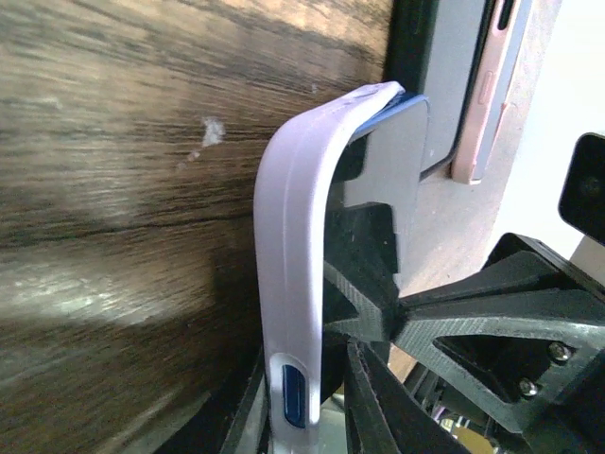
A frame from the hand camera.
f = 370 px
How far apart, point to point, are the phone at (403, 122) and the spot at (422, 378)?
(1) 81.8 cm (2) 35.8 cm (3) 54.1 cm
2
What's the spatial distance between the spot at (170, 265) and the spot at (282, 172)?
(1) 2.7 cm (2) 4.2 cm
1
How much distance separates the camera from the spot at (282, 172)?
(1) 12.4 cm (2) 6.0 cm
2
